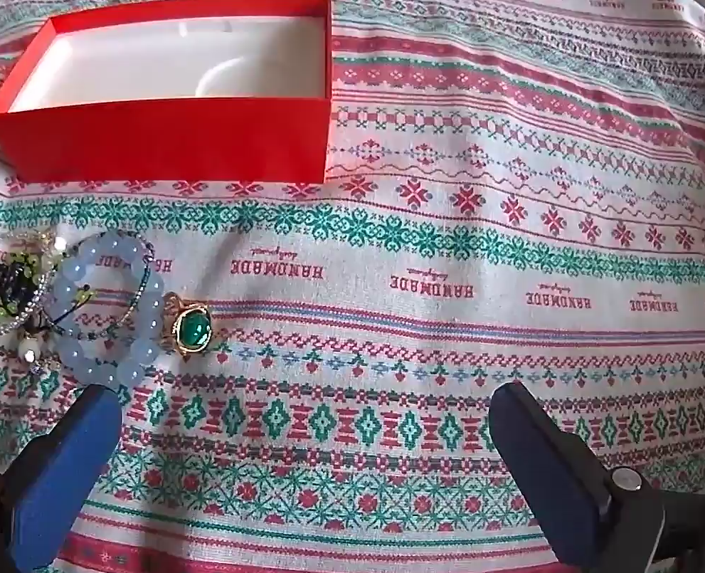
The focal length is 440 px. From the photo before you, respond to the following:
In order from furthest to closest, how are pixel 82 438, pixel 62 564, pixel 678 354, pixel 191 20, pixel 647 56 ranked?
pixel 647 56 → pixel 191 20 → pixel 678 354 → pixel 62 564 → pixel 82 438

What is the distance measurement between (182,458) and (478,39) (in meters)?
0.323

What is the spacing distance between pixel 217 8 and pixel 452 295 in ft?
0.674

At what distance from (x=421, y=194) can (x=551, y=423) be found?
5.83 inches

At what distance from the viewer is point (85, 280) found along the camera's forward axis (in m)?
0.182

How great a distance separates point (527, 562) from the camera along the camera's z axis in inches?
5.53

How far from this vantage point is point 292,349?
17.7 centimetres

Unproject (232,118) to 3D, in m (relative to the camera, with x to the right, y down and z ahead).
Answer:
(-0.052, -0.074, 0.176)

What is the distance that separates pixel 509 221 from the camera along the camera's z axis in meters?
0.212

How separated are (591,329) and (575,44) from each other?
0.856 ft

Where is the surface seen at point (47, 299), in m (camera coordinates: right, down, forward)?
(-0.146, 0.008, 0.174)

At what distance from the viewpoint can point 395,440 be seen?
16.2 cm

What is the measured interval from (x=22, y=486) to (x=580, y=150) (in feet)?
0.993

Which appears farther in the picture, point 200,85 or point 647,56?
point 647,56

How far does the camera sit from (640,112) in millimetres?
268

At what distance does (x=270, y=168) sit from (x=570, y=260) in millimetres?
162

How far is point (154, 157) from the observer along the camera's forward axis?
0.639 ft

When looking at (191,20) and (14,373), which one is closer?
(14,373)

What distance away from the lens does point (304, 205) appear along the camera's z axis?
0.203 meters

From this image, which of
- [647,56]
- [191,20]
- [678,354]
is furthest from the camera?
[647,56]

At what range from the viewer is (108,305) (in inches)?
7.06

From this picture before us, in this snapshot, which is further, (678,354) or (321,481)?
(678,354)

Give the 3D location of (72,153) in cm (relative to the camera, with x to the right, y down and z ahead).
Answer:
(-14.4, -6.8, 18.6)
